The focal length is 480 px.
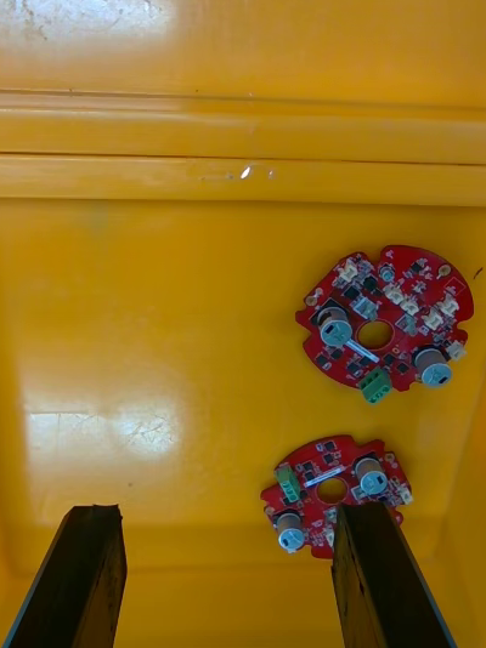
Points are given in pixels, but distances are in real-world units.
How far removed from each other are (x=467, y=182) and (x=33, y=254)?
0.201m

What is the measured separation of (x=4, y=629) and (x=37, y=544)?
52 millimetres

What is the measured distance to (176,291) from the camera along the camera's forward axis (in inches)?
9.93

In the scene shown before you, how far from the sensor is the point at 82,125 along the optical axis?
15.7 cm

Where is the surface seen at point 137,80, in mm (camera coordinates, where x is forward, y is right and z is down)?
(208, -48, -110)

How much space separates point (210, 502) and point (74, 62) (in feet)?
0.874

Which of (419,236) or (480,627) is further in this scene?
(480,627)

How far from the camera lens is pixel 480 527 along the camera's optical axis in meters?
0.303

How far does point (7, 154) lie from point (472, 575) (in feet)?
1.157

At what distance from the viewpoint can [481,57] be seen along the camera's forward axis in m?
0.215

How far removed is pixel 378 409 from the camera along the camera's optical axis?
0.295 metres

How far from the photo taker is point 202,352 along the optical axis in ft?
0.884

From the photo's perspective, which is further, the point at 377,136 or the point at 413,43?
the point at 413,43

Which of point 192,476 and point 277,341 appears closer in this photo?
point 277,341

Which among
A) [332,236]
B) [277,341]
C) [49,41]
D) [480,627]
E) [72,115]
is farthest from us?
[480,627]

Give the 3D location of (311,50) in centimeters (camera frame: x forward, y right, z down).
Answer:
(20.8, 3.1, -12.4)

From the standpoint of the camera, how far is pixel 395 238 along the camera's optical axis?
9.75 inches

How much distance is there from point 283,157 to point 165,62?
0.086 meters

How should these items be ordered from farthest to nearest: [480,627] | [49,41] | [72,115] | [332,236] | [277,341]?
[480,627] → [277,341] → [332,236] → [49,41] → [72,115]

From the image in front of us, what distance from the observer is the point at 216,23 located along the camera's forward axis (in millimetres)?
201

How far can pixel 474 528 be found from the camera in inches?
12.18

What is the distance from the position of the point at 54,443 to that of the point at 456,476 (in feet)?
0.850

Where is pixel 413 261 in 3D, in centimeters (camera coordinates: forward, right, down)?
(24.3, 8.7, -3.2)
